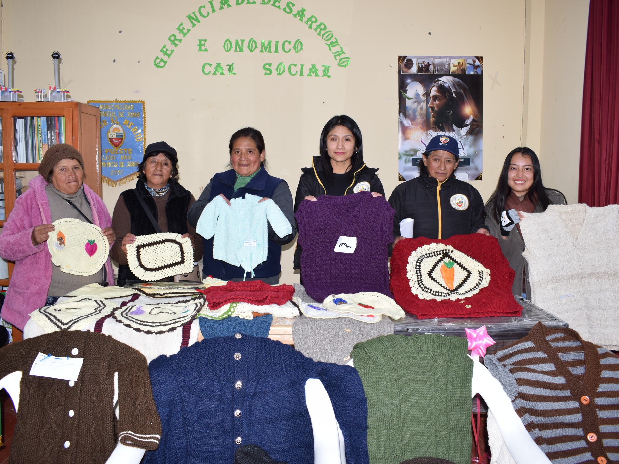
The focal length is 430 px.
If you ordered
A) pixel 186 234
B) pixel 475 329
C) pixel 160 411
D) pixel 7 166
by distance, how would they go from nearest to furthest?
pixel 160 411, pixel 475 329, pixel 186 234, pixel 7 166

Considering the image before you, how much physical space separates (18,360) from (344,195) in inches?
64.3

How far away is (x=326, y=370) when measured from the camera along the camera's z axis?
1526 mm

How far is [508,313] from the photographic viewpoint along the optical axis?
1927 millimetres

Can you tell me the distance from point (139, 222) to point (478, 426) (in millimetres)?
1983

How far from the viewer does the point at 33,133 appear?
3174 mm

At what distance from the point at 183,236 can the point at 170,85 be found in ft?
5.42

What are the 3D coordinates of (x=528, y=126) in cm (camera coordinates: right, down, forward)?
(178, -86, 352)

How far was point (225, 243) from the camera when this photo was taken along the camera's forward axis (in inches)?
92.3

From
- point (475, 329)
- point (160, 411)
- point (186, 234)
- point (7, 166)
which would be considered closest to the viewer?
point (160, 411)

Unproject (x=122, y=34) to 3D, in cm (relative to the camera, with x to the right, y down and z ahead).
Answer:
(-149, -157, 345)

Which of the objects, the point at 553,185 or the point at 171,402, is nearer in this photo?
the point at 171,402

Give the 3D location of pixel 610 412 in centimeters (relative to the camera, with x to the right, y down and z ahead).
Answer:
(109, 65, 157)

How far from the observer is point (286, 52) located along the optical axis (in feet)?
11.4

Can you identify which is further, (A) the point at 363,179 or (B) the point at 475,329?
(A) the point at 363,179

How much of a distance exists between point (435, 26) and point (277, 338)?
2.95 meters

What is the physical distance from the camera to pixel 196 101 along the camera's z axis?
3507 mm

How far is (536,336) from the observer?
1.67 metres

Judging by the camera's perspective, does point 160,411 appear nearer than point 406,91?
Yes

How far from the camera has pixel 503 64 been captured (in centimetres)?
356

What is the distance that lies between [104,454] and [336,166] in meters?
1.78

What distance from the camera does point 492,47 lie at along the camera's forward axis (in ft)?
11.6

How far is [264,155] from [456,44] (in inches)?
79.8
